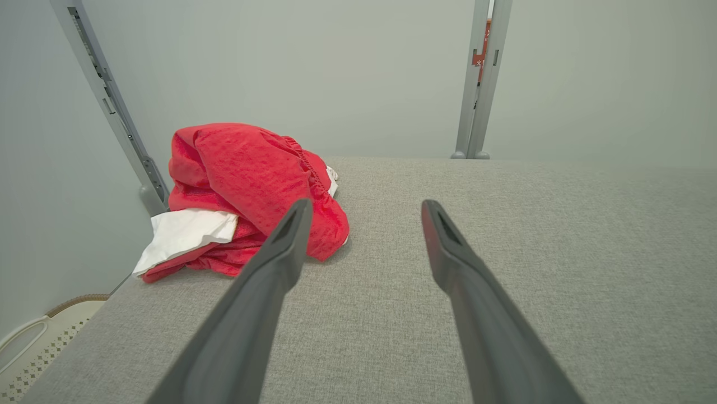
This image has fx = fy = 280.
[request] Please give distance of the spot at (481,56) from the grey post at (478,119).
[reply] Roughly 154 mm.
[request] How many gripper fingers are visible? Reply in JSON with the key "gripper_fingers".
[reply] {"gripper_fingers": 2}
[request] the point at (275,256) further from lens than the grey post at (478,119)
[reply] No.
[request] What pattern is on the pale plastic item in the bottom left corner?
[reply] Rows of small holes
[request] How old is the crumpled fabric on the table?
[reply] The photo can't show how old the fabric is.
[request] Quick one: the point at (506,85) or the point at (518,184), which is farther out from the camera?
[reply] The point at (506,85).
